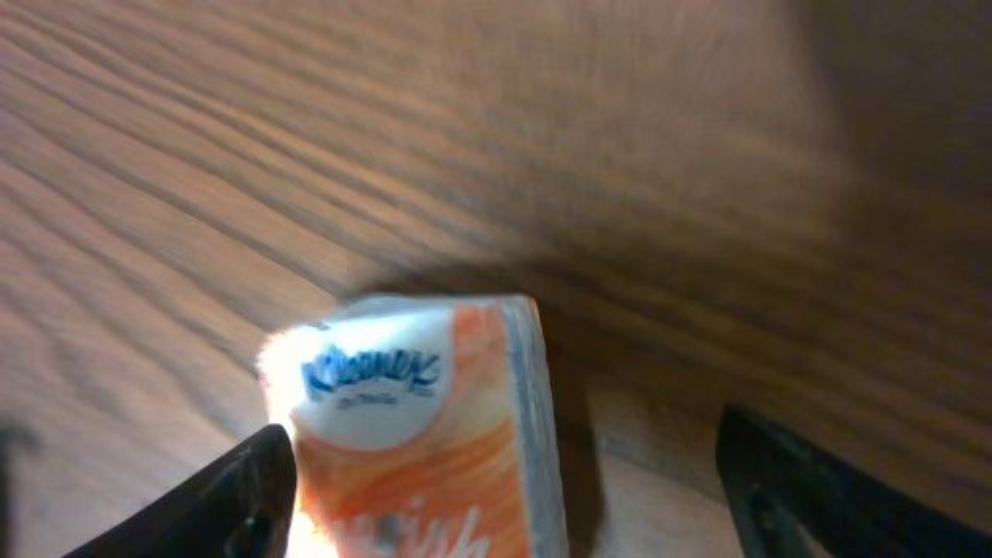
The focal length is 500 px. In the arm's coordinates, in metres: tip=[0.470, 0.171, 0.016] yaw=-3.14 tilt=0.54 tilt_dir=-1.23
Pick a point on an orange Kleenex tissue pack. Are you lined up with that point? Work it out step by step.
Orange Kleenex tissue pack: at (408, 389)
Spot straight below the gripper: (490, 461)
Error right in the picture ≈ -0.014 m
Error up in the picture ≈ 0.014 m
Picture right, in the arm's axes = (cos(yaw), sin(yaw)) = (cos(-3.14), sin(-3.14)) = (-1.000, -0.002)
Picture up, in the arm's axes = (-sin(yaw), cos(yaw)) = (0.002, -1.000)
Move = error right × picture right + error up × picture up = -0.014 × (-1.000, -0.002) + 0.014 × (0.002, -1.000) = (0.014, -0.014) m
Goal = tip + move = (0.470, 0.171) + (0.014, -0.014) = (0.484, 0.157) m
Length of the move = √(0.014² + (-0.014)²) = 0.01980 m
Lined up (within 0.02 m)? 0.01980 < 0.02, so yes
